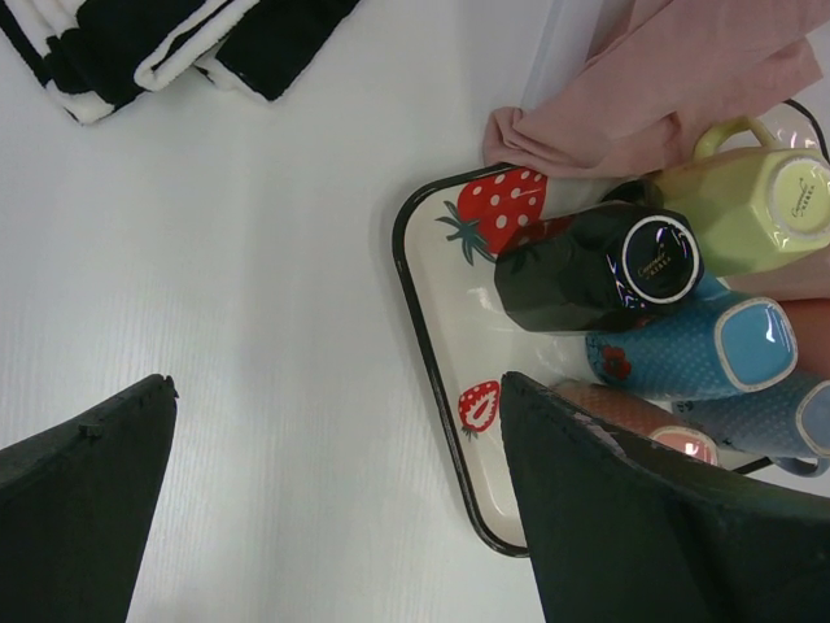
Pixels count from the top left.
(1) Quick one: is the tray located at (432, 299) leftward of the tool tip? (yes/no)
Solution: no
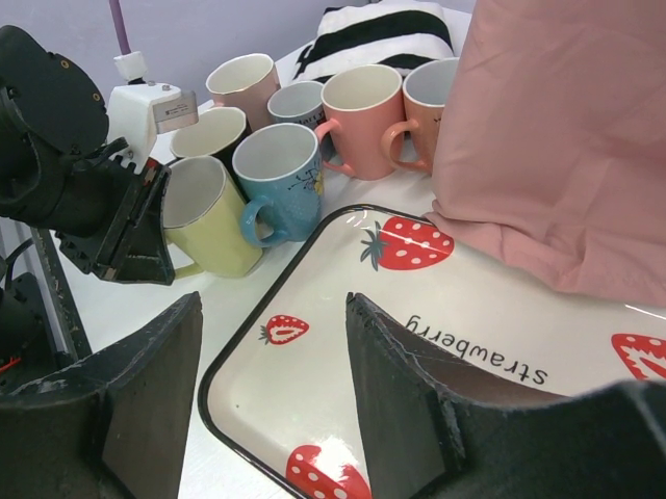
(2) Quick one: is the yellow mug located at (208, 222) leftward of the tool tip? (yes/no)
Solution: yes
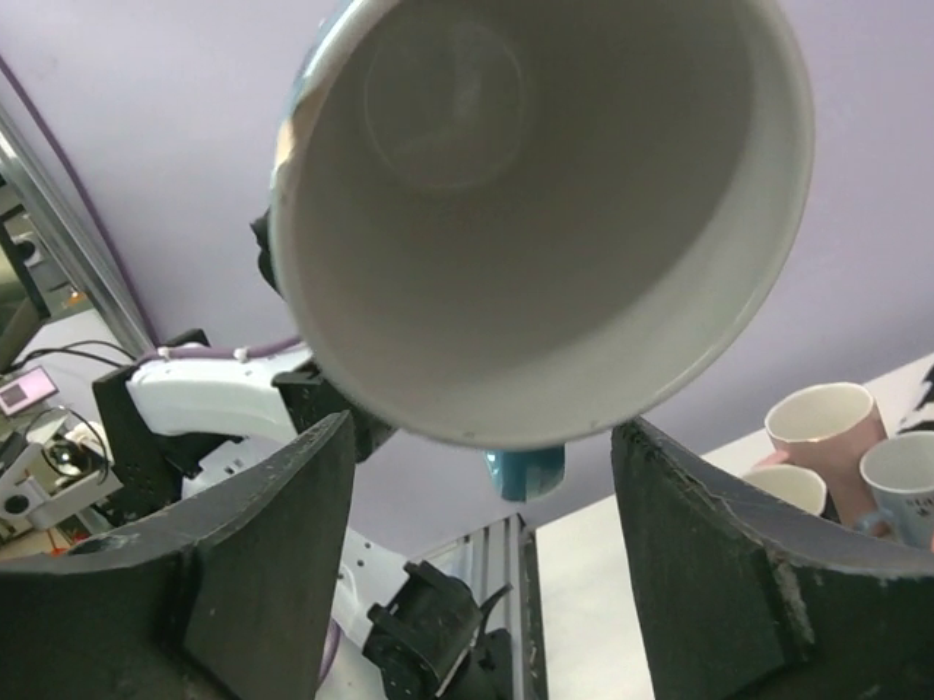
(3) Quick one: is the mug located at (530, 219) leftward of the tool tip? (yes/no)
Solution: no
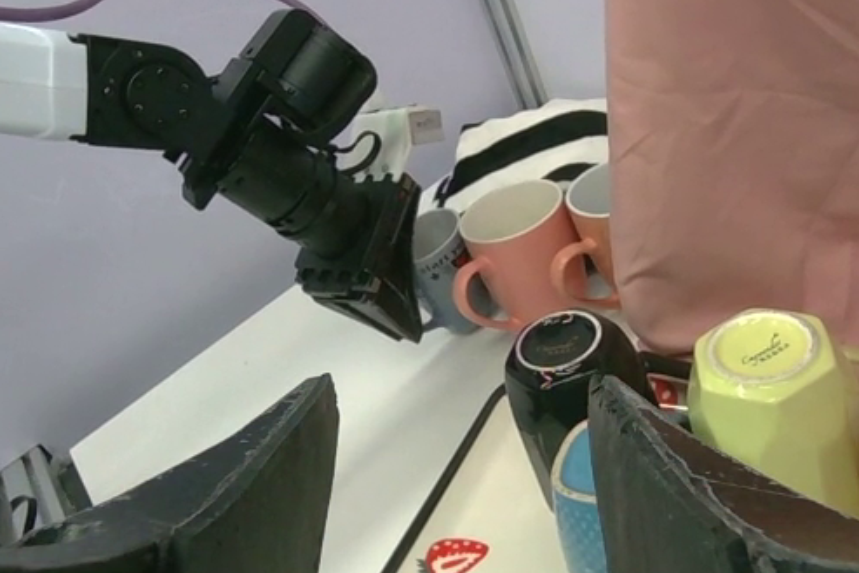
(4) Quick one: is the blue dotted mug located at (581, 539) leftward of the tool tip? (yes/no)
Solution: no
